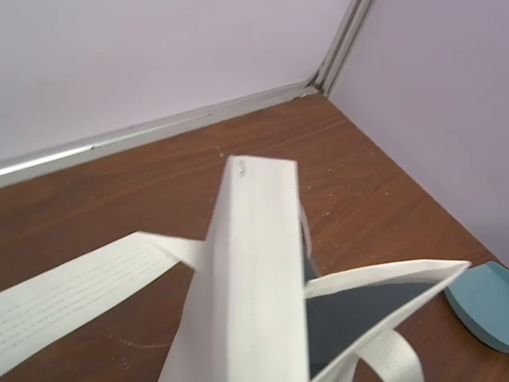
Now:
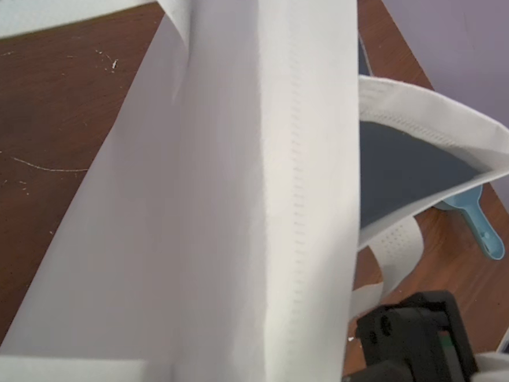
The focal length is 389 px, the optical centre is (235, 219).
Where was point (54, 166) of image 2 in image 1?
[147, 344]
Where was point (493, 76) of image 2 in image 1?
out of view
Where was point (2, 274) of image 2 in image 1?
out of view
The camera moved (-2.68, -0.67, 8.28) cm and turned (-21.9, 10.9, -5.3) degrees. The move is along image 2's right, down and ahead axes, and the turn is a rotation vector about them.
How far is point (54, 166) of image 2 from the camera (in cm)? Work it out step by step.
Same point in image 1: (147, 344)
Lens distortion: small, but non-square pixels can throw off triangulation
Estimated depth ≈ 32.3 cm
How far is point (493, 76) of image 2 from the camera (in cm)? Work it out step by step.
Same point in image 1: out of view, so can't triangulate
Estimated depth ≈ 57.1 cm
